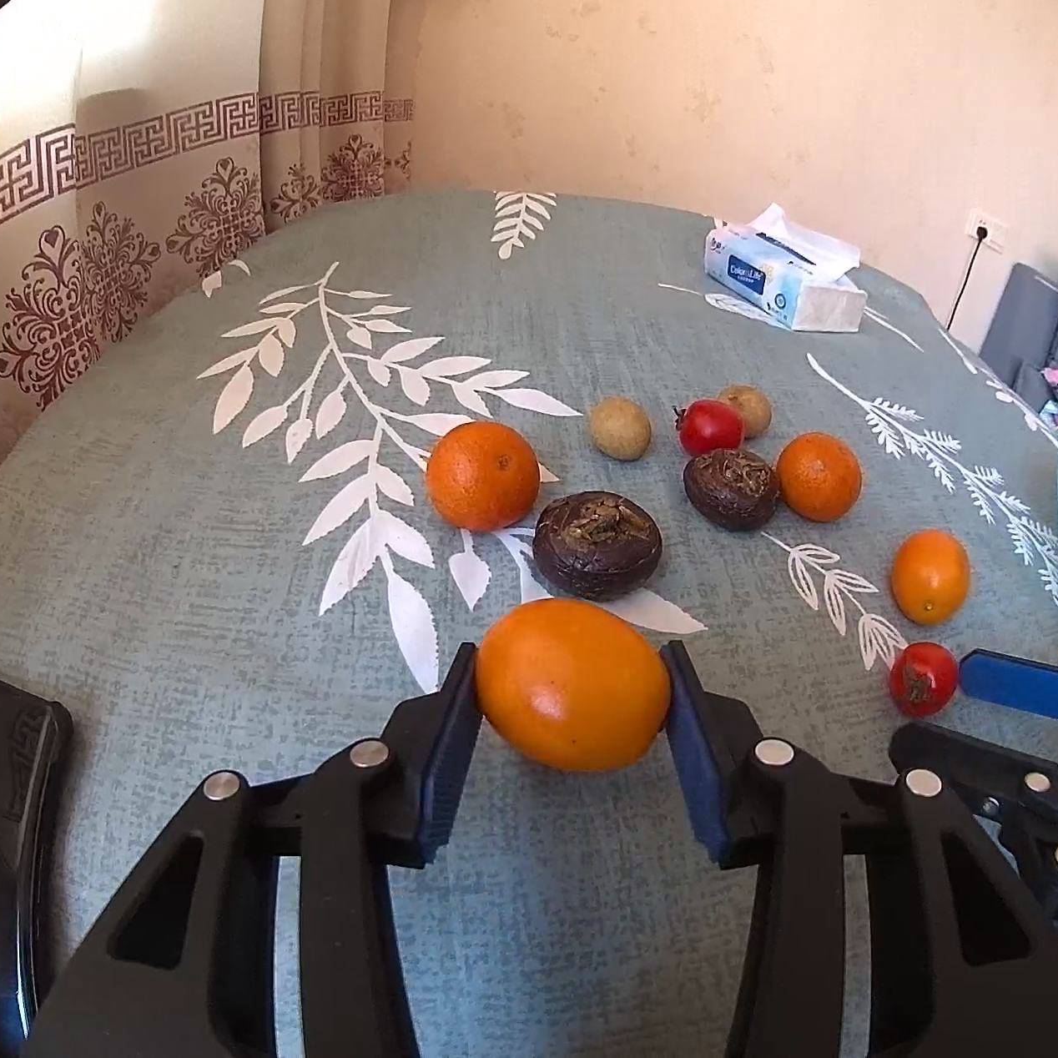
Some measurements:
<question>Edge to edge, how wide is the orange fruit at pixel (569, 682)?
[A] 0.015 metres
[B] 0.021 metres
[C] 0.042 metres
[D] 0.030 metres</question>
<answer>[C]</answer>
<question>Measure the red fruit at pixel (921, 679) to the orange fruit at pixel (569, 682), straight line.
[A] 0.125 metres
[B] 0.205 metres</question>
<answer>[A]</answer>
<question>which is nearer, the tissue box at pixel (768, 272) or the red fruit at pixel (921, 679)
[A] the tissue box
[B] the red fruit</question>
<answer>[B]</answer>
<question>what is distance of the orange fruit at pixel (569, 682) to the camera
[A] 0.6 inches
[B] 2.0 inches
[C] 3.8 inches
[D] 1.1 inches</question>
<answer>[C]</answer>
